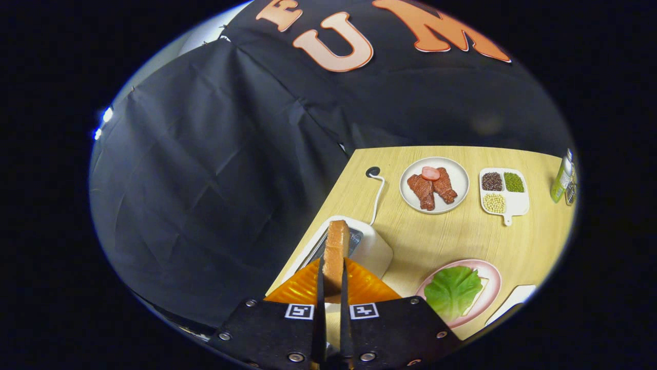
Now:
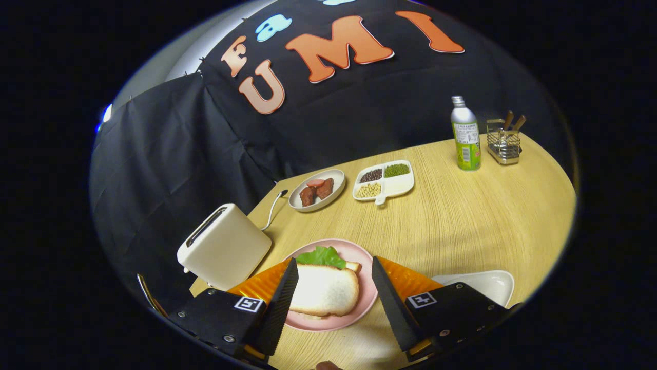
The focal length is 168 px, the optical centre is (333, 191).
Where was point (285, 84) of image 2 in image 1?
[374, 42]
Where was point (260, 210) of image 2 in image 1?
[348, 193]
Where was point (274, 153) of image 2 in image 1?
[341, 114]
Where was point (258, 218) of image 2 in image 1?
[350, 204]
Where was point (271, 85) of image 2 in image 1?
[350, 40]
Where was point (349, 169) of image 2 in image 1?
[459, 160]
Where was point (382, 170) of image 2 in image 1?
[501, 178]
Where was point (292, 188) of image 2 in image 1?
[388, 169]
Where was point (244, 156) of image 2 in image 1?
[304, 118]
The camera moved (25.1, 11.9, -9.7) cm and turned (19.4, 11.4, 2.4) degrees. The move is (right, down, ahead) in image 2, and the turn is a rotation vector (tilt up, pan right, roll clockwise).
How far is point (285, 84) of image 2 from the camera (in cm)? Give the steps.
Same point in image 1: (374, 42)
Lens distortion: too large to triangulate
Estimated depth ~ 61.2 cm
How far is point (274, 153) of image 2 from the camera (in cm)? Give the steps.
Same point in image 1: (341, 114)
Lens distortion: too large to triangulate
Estimated depth ~ 102.0 cm
